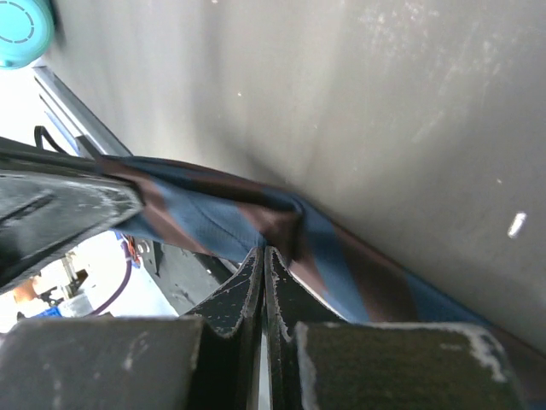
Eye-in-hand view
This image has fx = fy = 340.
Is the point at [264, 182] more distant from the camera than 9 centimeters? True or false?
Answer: True.
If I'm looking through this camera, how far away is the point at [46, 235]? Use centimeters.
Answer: About 14.8 centimeters.
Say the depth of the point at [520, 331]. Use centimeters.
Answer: About 9.6 centimeters.
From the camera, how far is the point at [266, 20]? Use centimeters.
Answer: About 12.6 centimeters.
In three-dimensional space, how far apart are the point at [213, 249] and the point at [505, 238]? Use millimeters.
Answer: About 113 millimeters.
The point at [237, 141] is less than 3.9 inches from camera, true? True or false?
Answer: False.
